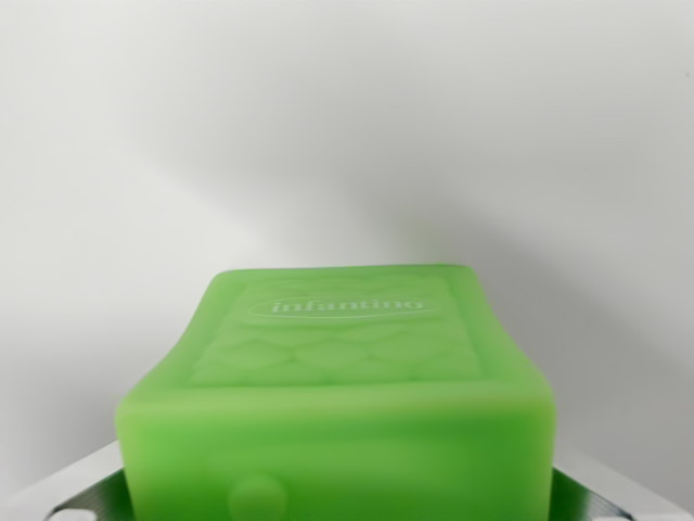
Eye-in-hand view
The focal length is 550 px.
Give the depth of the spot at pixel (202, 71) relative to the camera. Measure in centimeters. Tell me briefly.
From the viewpoint of this photo, the spot at pixel (202, 71) is 10.1 cm away.
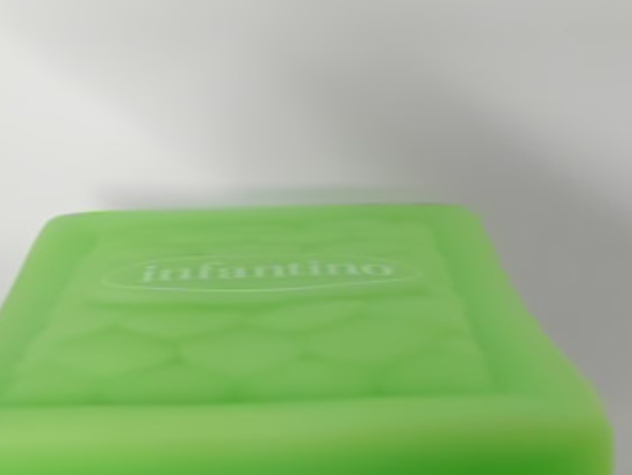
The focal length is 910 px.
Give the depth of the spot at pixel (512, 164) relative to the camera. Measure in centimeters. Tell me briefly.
From the viewpoint of this photo, the spot at pixel (512, 164) is 13.0 cm away.
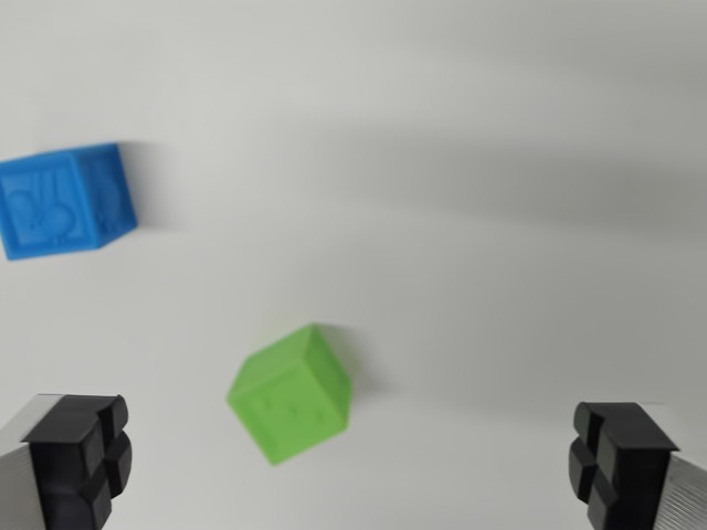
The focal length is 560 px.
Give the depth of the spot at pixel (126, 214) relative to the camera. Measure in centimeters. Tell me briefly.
From the viewpoint of this photo, the spot at pixel (126, 214) is 34.3 cm away.
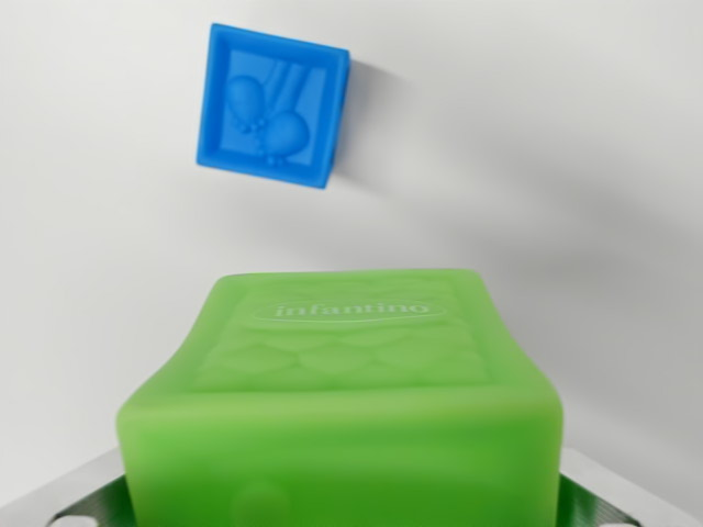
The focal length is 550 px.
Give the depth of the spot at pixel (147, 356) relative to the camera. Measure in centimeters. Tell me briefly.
From the viewpoint of this photo, the spot at pixel (147, 356) is 30.3 cm away.
